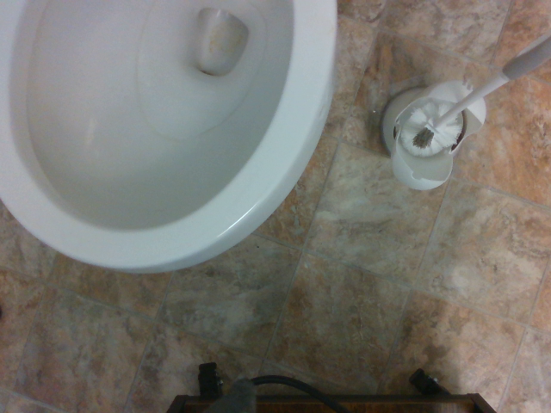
I want to know how far the spot at column 318, row 288 is from the camera.
871 millimetres
I need to know: is the spot at column 325, row 279 over 2000 millimetres from the camera? Yes or no?
no
does the camera sit more than 2000 millimetres from the spot at column 350, row 251
Yes or no?
no
